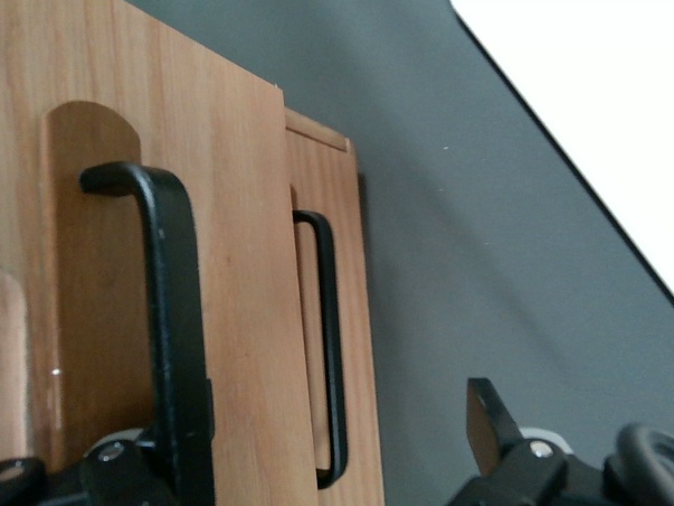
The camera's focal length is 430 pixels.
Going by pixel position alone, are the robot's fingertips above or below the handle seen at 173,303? below
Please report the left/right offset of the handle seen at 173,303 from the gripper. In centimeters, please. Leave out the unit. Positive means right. -4
